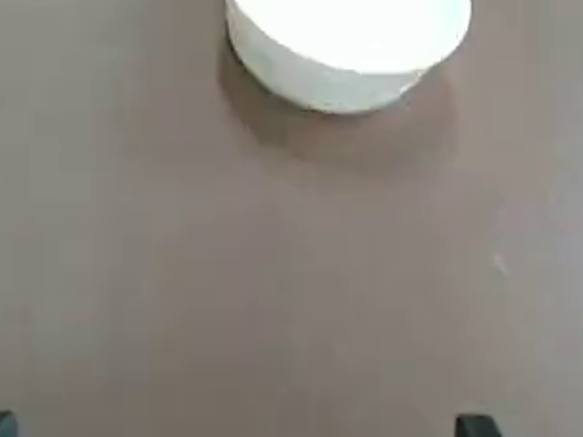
Q1. When you look at this photo, can you tell me which of the two, pixel x=216, y=24 or pixel x=510, y=353, is positioned farther away from the camera that took it?
A1. Pixel x=216, y=24 sits farther back.

Q2. Estimate the distance between the camera and pixel x=156, y=158.
A2. 31.7 centimeters, roughly.

Q3. Please tell me the depth of pixel x=495, y=101 as seen from the camera.
A3. Roughly 38.1 centimeters from the viewpoint.

Q4. What's the depth of pixel x=183, y=218 in this frame?
A4. It's roughly 30.6 centimeters from the lens.

Q5. From the viewpoint of this shot, is pixel x=353, y=193 under 20 centimeters away? Answer yes or no.
A5. no

Q6. Work out how far pixel x=253, y=35 is from the camera's viewpoint.
A6. 32.1 centimeters.

Q7. Can you measure pixel x=495, y=101 to pixel x=216, y=24?
A7. Estimated: 14.7 centimeters.

